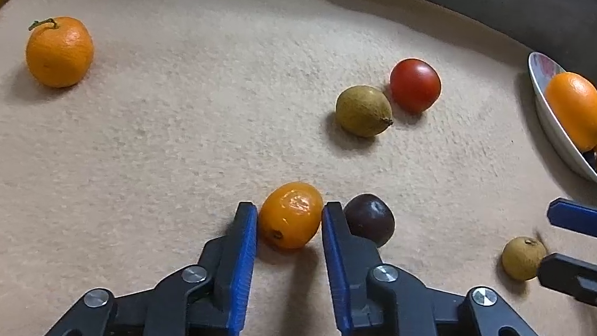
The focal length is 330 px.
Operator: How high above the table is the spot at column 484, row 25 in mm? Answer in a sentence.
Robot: The spot at column 484, row 25 is 24 millimetres above the table.
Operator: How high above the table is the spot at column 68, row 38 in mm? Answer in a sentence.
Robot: Measured up from the table, the spot at column 68, row 38 is at 22 millimetres.
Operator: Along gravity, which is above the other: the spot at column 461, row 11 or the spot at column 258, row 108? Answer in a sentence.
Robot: Of the spot at column 461, row 11 and the spot at column 258, row 108, the spot at column 461, row 11 is higher.
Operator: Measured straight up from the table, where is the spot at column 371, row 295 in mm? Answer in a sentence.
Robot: Relative to the table, the height of the spot at column 371, row 295 is 45 millimetres.
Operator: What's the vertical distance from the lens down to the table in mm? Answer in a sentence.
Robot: The camera is 121 millimetres above the table.
